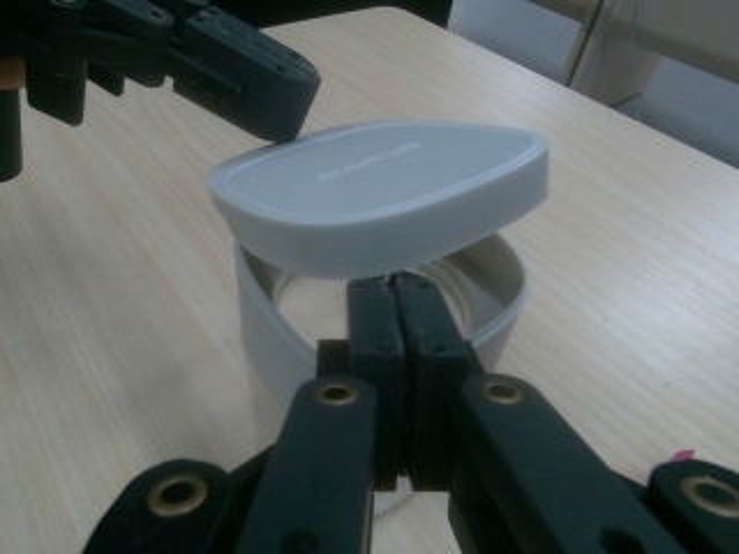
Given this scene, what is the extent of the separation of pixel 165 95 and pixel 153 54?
0.921 ft

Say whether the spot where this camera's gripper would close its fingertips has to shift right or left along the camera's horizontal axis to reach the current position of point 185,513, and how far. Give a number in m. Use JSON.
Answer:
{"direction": "left", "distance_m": 0.022}

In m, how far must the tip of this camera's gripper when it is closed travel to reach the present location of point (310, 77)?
0.08

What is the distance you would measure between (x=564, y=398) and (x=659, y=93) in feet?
7.71

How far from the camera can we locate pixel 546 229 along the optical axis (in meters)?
0.33

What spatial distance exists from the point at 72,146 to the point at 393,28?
0.35 meters

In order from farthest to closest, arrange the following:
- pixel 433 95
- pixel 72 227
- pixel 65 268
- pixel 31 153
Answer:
pixel 433 95 → pixel 31 153 → pixel 72 227 → pixel 65 268

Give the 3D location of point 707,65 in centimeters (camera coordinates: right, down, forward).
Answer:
(95.8, -60.1, 147.5)

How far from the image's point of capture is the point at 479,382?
75mm

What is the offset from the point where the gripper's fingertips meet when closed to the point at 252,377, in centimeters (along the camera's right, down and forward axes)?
(-5.6, 3.7, 11.4)

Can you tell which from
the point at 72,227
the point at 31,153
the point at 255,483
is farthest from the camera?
the point at 31,153

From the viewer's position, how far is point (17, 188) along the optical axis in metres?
0.30

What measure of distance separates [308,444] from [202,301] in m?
0.21

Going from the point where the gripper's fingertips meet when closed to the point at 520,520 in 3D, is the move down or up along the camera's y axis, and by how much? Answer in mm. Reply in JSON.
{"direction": "down", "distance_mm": 17}

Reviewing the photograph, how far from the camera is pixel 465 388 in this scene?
0.07 metres

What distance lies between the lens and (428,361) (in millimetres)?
77

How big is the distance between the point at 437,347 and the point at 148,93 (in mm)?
391

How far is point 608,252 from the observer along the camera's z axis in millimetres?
320

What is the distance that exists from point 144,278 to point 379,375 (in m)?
0.22

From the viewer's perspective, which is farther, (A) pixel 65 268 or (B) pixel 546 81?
(B) pixel 546 81

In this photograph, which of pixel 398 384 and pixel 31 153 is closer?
pixel 398 384

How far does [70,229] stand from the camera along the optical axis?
0.28 m

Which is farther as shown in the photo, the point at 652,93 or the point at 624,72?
the point at 652,93

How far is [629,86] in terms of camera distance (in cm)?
198.4

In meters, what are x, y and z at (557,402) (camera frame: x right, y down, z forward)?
(0.087, 0.058, 0.237)

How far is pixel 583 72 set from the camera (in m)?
1.73

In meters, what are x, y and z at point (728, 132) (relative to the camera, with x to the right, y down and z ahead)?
(1.351, -0.545, 1.963)
